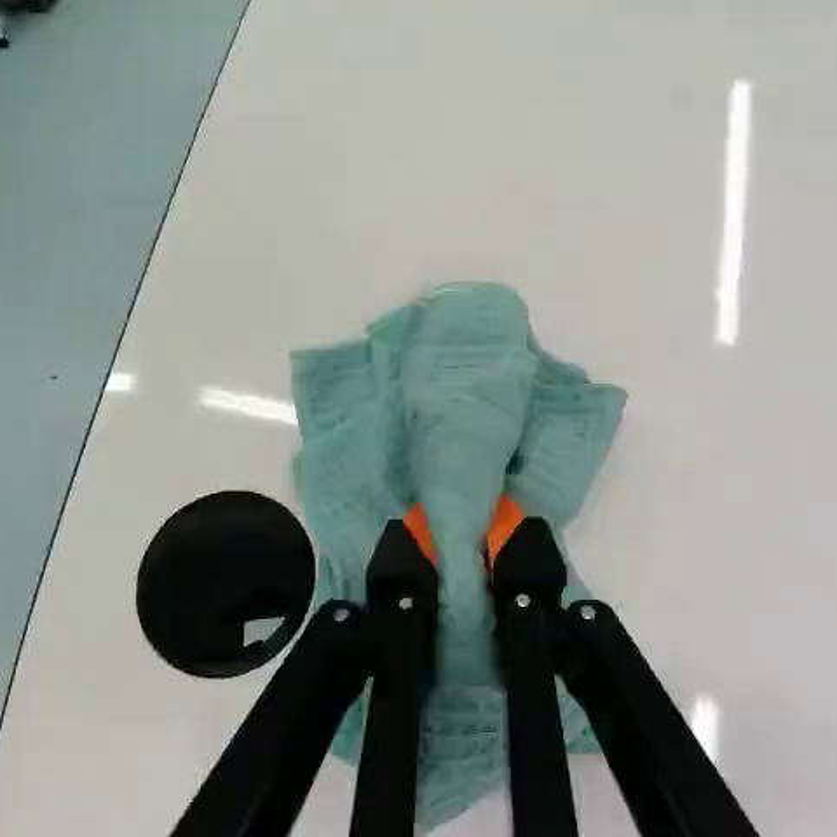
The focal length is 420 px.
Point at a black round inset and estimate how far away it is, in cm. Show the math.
Location: (201, 578)
Endpoints: (225, 492), (225, 677)
Apparent size = 677 − 492 = 185 px
Physical size ≈ 8.9 cm
Distance from the camera = focal length × physical size / apparent size = 420 × 8.9 / 185 = 20.2 cm
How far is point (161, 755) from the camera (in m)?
0.189
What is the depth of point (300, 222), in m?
0.254
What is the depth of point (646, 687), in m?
0.101
